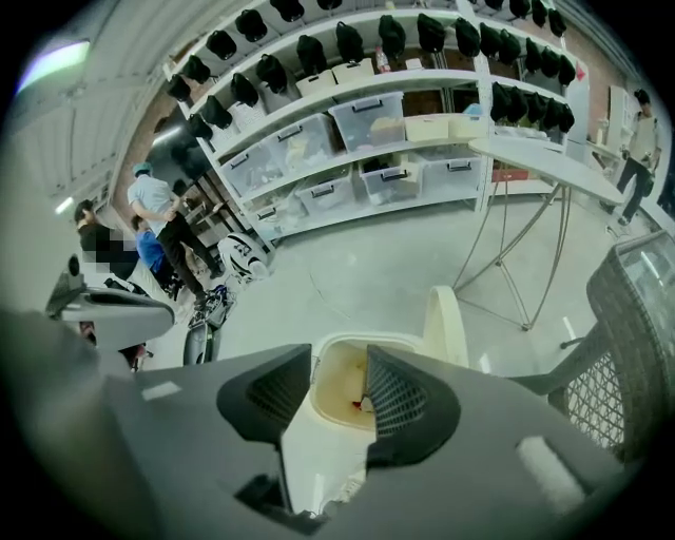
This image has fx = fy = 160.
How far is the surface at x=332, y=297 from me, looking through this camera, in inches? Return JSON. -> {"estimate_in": 36.9}
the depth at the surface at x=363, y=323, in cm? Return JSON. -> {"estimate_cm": 77.4}
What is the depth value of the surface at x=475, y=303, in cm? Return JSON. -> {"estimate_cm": 63.4}
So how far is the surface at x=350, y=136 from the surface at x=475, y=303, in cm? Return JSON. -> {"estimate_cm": 114.3}
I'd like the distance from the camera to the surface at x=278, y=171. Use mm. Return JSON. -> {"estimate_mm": 1011}
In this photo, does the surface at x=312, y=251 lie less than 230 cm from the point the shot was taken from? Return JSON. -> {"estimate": true}
